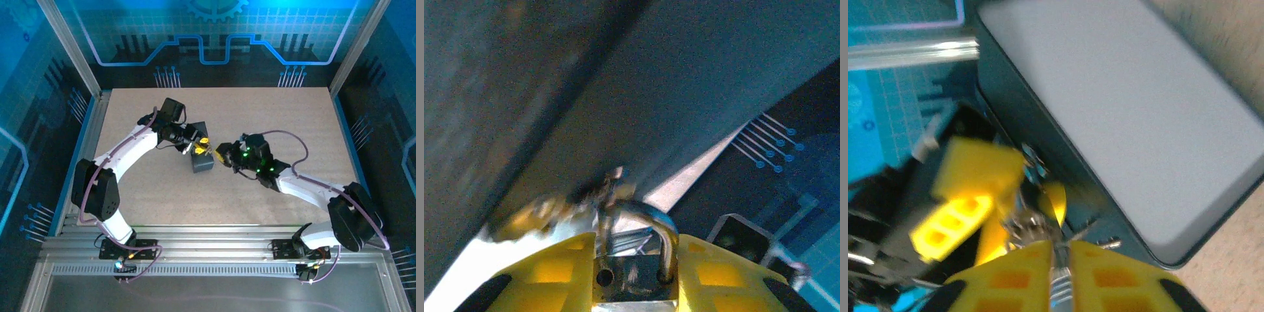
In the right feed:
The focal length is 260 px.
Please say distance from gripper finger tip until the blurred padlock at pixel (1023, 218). 2.3 centimeters from the fingertips.
